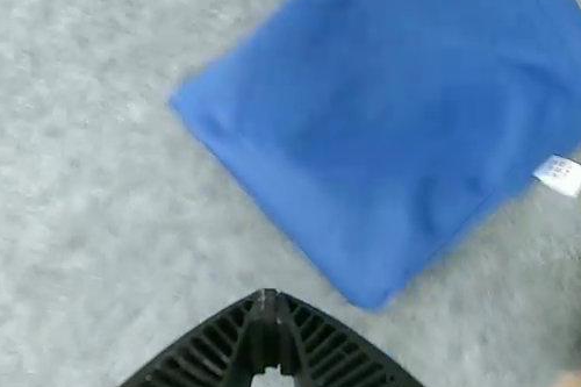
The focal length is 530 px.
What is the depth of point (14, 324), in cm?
25.7
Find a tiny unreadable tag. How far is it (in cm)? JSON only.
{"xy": [562, 176], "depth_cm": 26.3}
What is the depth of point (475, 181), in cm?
25.6
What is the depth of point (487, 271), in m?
0.262
